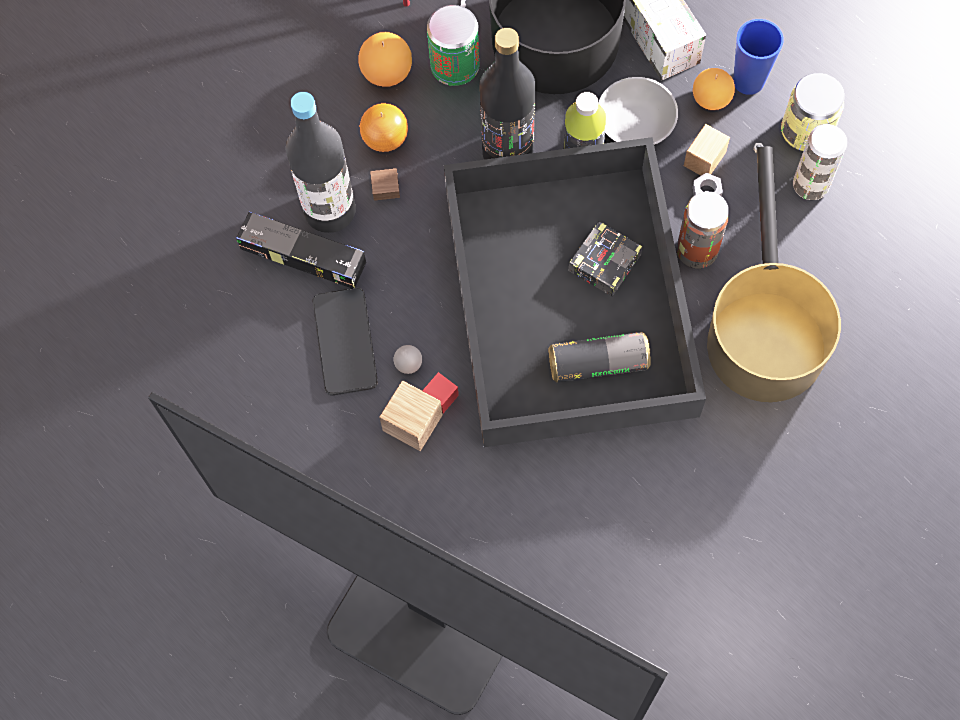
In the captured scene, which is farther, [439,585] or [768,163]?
[768,163]

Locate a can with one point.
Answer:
(453, 45)

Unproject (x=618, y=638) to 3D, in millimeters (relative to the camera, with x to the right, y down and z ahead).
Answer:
(181, 363, 1976)

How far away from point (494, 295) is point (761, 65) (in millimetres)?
507

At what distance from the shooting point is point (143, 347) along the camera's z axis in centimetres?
213.9

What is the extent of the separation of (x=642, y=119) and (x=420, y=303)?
438mm

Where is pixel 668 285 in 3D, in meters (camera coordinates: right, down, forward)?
(0.265, -0.105, 2.126)

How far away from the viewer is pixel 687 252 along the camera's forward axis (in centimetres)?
212.4

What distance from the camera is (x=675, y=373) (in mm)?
2104

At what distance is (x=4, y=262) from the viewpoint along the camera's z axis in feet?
7.192

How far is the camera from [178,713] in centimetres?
195.4

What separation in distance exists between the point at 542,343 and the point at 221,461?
58.5 cm

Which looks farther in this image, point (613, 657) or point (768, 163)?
point (768, 163)

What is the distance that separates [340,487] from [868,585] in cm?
71.5

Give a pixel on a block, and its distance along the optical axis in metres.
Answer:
[442, 391], 2.069 metres

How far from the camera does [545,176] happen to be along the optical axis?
2.199 meters

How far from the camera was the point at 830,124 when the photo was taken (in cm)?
215.7

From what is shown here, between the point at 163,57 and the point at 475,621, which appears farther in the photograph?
the point at 163,57

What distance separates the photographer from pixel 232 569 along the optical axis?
2021 millimetres
